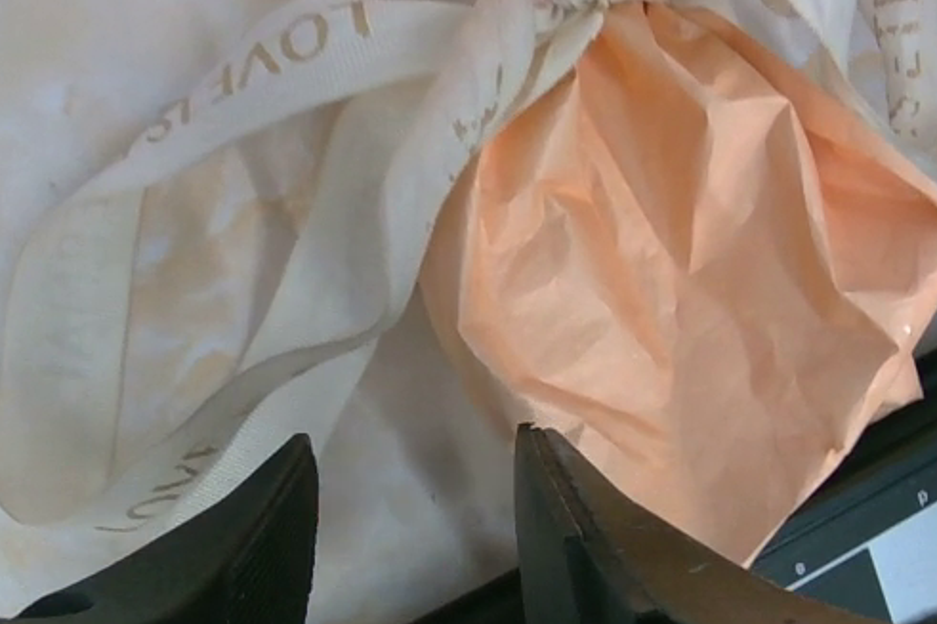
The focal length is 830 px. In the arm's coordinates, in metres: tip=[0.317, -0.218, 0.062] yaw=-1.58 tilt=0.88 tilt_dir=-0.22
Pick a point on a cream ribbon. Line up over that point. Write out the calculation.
Cream ribbon: at (432, 65)
Going straight down, the gripper lands at: (378, 423)
Error right in the image ~ 0.001 m
Error up in the image ~ 0.069 m
Image right, in the arm's axes = (cos(yaw), sin(yaw)) = (cos(-1.58), sin(-1.58)) = (-0.009, -1.000)
Image up, in the arm's axes = (-sin(yaw), cos(yaw)) = (1.000, -0.009)
Move = error right * image right + error up * image up = 0.001 * (-0.009, -1.000) + 0.069 * (1.000, -0.009) = (0.069, -0.002) m
Target = tip + move = (0.317, -0.218) + (0.069, -0.002) = (0.386, -0.220) m
Length of the move = sqrt(0.069**2 + (-0.002)**2) = 0.069 m
Already lined up (within 0.02 m)? 0.069 >= 0.02, so no
